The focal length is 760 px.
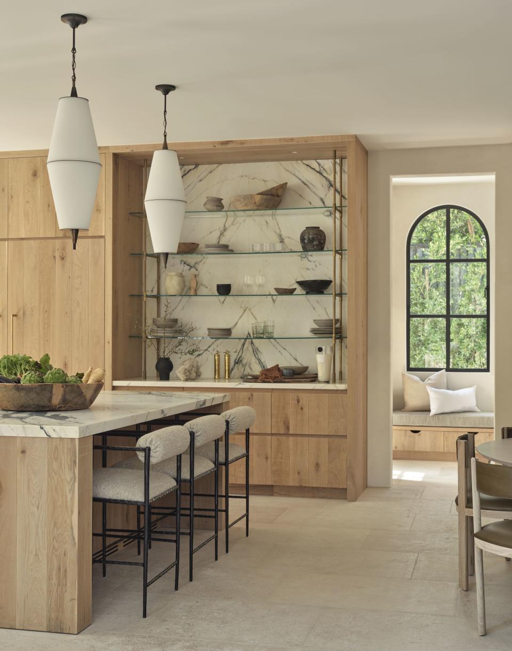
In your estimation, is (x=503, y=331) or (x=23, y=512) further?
(x=503, y=331)

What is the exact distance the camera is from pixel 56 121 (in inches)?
132

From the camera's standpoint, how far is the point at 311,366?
19.6 feet

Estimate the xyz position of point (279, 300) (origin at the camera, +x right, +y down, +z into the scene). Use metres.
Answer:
(0.19, -0.20, 6.05)

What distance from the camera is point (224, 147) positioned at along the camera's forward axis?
5.61 meters

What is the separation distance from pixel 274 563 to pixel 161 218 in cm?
192

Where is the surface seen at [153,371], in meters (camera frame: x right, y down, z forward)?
(-0.85, 0.38, 6.25)

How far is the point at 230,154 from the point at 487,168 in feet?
6.36

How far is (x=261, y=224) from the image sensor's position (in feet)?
19.9

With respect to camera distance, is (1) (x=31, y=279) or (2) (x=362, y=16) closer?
(2) (x=362, y=16)

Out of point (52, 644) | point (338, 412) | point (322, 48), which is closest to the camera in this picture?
point (52, 644)

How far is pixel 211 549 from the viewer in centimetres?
412

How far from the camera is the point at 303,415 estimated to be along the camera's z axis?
544 cm

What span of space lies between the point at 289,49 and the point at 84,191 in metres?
1.25

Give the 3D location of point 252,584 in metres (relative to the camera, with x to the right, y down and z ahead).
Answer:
(-0.02, 1.21, 3.53)

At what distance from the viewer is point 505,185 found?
563 cm

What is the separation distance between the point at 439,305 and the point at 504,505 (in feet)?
15.0

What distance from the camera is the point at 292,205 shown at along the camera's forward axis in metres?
6.04

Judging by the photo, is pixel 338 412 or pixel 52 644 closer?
pixel 52 644

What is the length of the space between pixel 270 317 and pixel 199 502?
193 centimetres

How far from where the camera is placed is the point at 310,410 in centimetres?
543

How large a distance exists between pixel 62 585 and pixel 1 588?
0.88 ft

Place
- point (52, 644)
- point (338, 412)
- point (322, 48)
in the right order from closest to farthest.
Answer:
point (52, 644) → point (322, 48) → point (338, 412)
